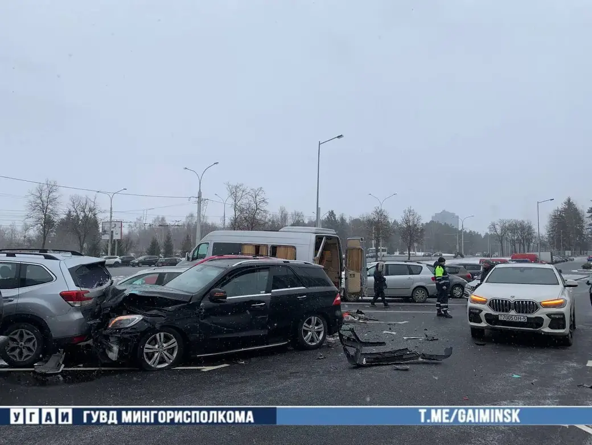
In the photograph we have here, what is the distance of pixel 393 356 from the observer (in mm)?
6973

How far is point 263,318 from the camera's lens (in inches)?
283

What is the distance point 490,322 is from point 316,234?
6.82m

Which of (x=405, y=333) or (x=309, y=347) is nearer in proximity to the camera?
(x=309, y=347)

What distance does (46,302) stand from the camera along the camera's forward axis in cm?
631

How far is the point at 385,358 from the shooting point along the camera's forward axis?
6.90m

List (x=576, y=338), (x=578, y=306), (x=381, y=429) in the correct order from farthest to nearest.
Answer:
(x=578, y=306) > (x=576, y=338) > (x=381, y=429)

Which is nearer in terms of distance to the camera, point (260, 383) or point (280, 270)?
point (260, 383)

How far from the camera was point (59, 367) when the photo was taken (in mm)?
6137

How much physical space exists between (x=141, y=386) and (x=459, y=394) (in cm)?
402

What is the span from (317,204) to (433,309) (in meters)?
15.6

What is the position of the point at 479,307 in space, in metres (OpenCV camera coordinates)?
(3.62, 1.68, 8.50)

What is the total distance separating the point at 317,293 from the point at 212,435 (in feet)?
13.8

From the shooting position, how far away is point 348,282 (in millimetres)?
16453

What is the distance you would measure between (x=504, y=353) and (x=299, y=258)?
7321mm

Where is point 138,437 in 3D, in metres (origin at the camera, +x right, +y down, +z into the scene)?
(-1.48, 2.01, 4.02)

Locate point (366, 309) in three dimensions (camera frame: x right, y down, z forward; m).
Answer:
(2.37, 2.91, 14.35)

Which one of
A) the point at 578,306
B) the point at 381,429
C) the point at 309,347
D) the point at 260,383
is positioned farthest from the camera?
the point at 578,306

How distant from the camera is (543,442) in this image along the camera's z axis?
13.4 feet

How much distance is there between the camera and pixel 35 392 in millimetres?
5211

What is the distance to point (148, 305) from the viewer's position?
6461 mm

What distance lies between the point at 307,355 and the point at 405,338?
2.79 meters

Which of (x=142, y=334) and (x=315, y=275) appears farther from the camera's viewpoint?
(x=315, y=275)
